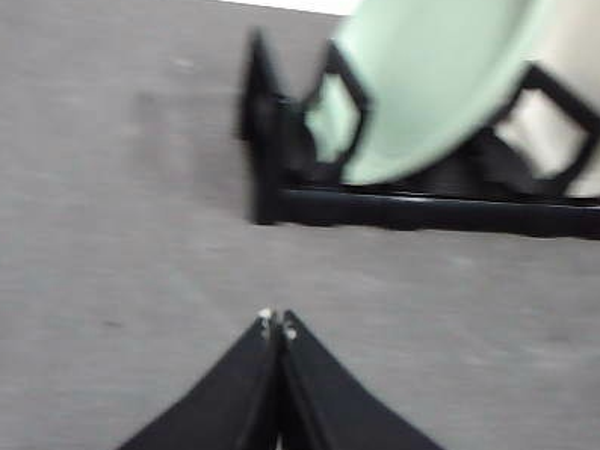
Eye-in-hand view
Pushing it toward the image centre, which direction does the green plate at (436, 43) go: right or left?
Left.
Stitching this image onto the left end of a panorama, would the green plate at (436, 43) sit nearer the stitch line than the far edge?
Yes.
